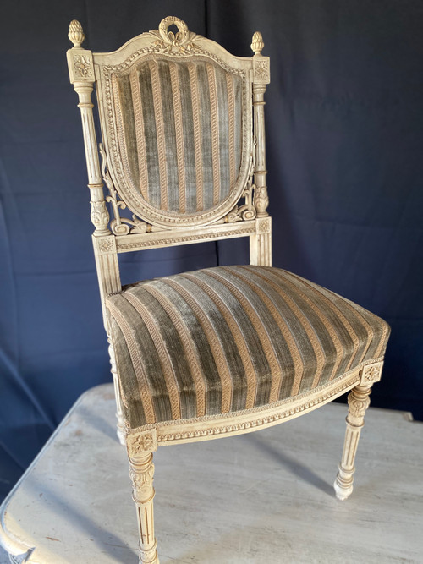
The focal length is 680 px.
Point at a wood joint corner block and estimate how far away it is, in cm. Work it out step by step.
Pixel: (80, 65)
Edges: (75, 47), (85, 81)
Apparent size = sqrt((85 - 75)^2 + (81 - 47)^2) = 35 px
Physical size ≈ 6.5 cm
Distance = focal length * physical size / apparent size = 680 * 6.5 / 35 = 126.3 cm
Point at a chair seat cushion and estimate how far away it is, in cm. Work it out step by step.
Pixel: (233, 342)
Edges: (116, 352), (387, 326)
Apparent size = sqrt((387 - 116)^2 + (352 - 326)^2) = 272 px
Physical size ≈ 45.8 cm
Distance = focal length * physical size / apparent size = 680 * 45.8 / 272 = 114.5 cm
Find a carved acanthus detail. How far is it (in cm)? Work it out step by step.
Pixel: (118, 204)
Edges: (98, 145), (131, 232)
Apparent size = sqrt((131 - 98)^2 + (232 - 145)^2) = 93 px
Physical size ≈ 18.6 cm
Distance = focal length * physical size / apparent size = 680 * 18.6 / 93 = 136.0 cm
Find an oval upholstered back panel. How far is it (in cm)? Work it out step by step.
Pixel: (180, 131)
Edges: (165, 58), (194, 212)
Apparent size = sqrt((194 - 165)^2 + (212 - 58)^2) = 157 px
Physical size ≈ 31.0 cm
Distance = focal length * physical size / apparent size = 680 * 31.0 / 157 = 134.3 cm
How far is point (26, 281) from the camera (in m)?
1.670
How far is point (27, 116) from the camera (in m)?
1.537
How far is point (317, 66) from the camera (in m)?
1.580
